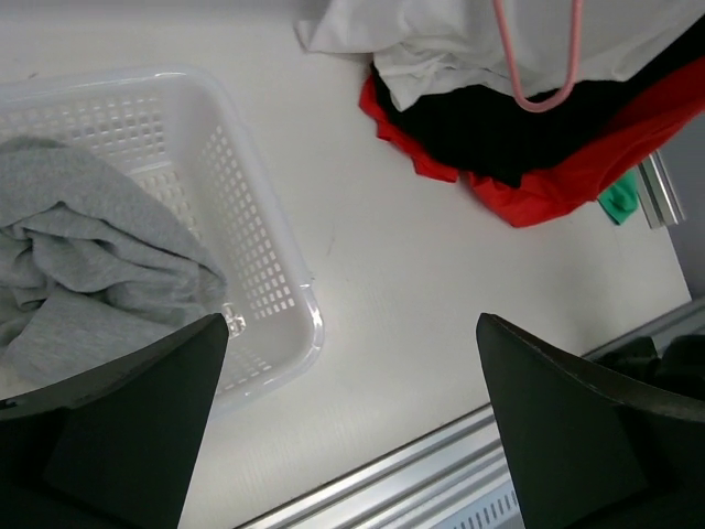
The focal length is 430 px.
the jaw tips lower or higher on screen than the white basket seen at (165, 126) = Lower.
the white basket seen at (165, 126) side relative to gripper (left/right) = Left.
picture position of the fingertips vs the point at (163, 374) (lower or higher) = Higher.
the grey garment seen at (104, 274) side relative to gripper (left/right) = Left.
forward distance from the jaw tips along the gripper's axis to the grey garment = 120 millimeters.
